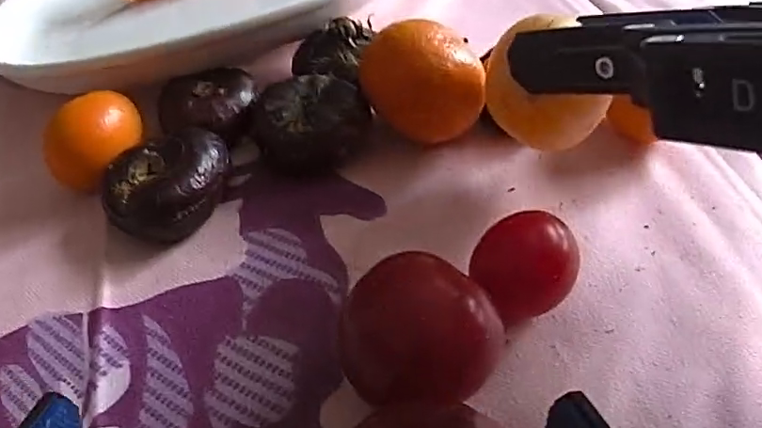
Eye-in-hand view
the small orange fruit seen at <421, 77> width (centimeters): 4.5
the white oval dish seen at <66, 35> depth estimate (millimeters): 308
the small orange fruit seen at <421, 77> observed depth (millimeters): 181
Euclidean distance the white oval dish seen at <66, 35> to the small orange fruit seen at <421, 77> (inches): 9.1
